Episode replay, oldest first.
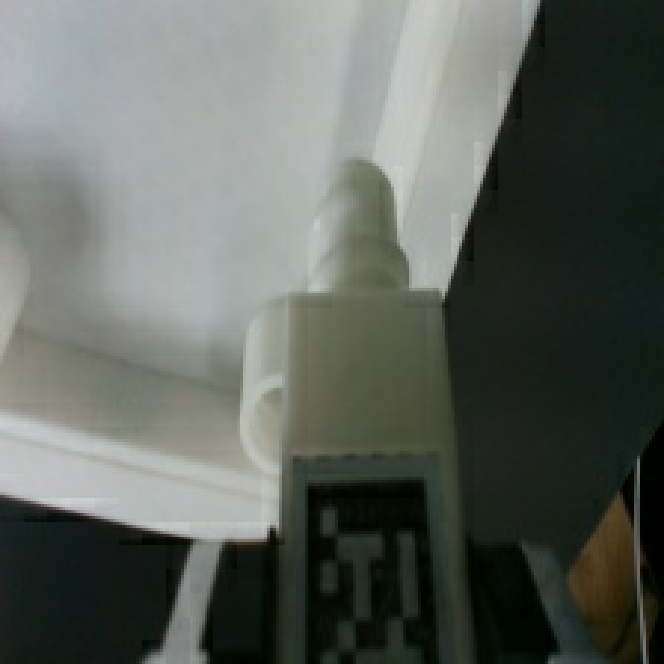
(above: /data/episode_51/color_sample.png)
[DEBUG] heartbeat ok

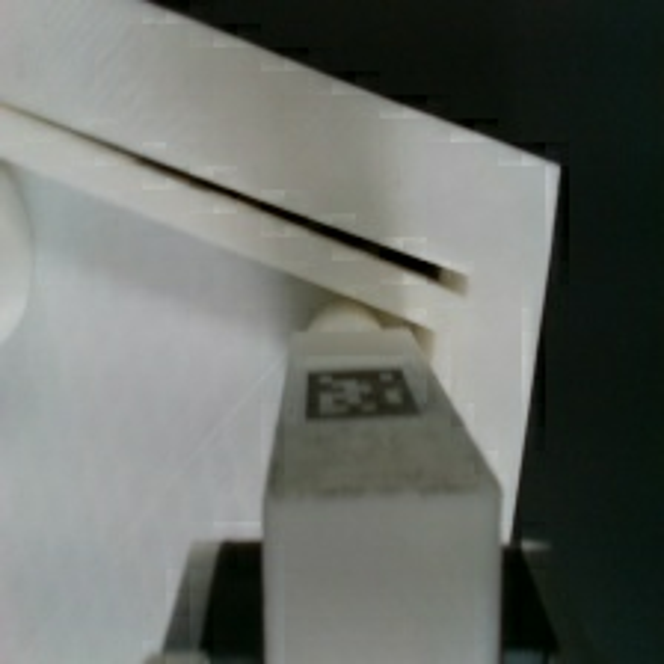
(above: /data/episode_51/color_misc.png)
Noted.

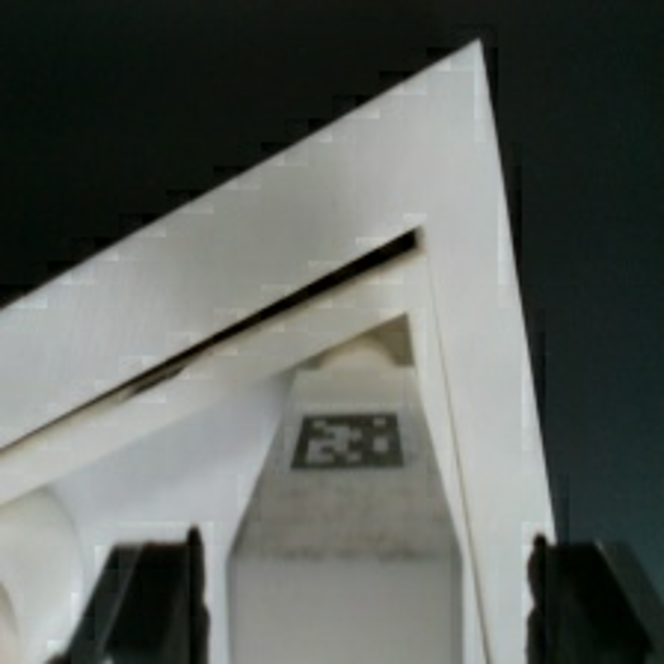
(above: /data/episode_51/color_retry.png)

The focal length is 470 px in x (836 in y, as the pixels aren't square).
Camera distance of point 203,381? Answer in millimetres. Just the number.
122
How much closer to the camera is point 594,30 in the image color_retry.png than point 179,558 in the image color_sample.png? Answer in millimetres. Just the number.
117
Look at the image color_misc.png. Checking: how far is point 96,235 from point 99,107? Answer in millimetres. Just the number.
33
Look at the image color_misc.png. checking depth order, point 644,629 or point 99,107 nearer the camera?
point 99,107
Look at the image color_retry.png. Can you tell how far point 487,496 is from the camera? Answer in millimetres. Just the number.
119
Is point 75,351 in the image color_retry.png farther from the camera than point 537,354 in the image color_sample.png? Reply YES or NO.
NO
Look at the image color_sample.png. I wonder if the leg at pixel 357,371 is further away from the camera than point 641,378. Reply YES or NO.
NO
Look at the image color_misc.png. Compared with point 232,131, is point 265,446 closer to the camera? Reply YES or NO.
NO
